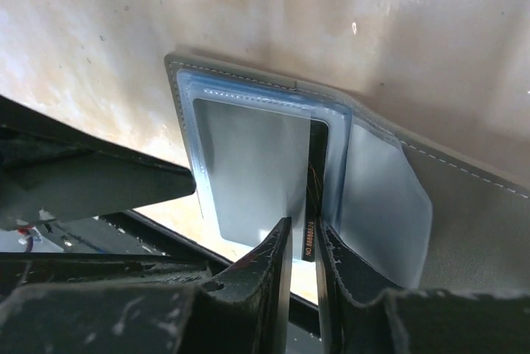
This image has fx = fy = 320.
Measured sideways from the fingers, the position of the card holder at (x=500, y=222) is 6.6 cm right.
